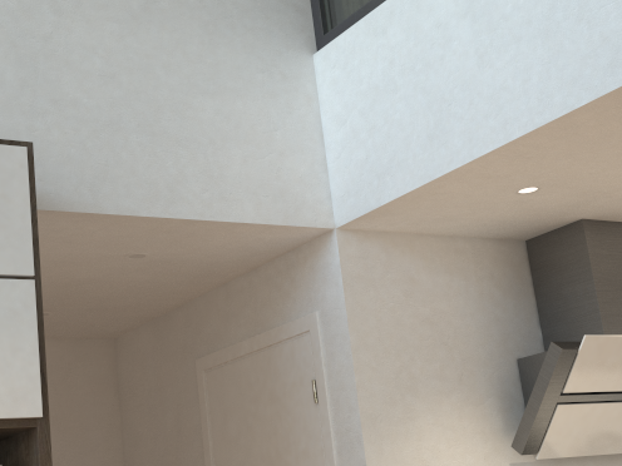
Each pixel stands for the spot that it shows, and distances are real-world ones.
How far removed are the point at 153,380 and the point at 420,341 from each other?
1.63 metres

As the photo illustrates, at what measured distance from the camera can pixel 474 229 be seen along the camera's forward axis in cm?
440

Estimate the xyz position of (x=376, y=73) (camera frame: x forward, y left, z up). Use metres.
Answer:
(3.97, -0.23, 0.56)

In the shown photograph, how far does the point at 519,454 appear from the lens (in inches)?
166

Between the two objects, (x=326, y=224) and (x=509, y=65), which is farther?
(x=326, y=224)

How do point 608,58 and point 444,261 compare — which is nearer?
point 608,58

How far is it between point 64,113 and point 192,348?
1667mm

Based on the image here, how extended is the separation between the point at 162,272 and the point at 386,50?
4.21ft

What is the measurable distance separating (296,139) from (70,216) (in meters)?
0.97

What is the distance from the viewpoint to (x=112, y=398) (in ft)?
18.3

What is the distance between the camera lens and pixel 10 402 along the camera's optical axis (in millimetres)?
2894

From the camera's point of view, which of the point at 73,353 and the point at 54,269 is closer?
the point at 54,269

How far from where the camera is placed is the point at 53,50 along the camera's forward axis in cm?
367

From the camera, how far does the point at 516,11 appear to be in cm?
342

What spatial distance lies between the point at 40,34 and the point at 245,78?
2.60 ft

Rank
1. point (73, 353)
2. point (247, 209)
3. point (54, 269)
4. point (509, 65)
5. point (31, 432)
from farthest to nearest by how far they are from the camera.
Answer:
point (73, 353) → point (54, 269) → point (247, 209) → point (509, 65) → point (31, 432)

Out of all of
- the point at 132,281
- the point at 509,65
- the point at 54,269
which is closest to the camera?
the point at 509,65

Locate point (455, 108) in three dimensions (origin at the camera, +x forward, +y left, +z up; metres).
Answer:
(3.62, -0.46, 0.40)

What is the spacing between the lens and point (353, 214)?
4.04 m

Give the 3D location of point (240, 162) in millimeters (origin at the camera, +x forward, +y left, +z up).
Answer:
(3972, 254, 253)

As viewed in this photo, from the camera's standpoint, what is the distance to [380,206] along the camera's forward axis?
3915 millimetres

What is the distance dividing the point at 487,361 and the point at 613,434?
588mm

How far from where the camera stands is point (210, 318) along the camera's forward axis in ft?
16.0
